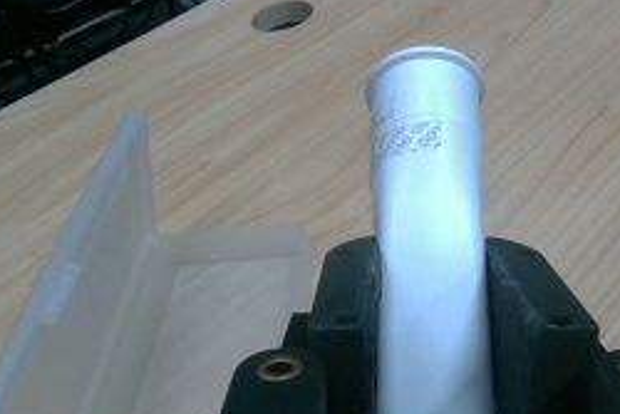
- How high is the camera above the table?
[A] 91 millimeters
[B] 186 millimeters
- B
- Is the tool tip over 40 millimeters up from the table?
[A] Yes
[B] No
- A
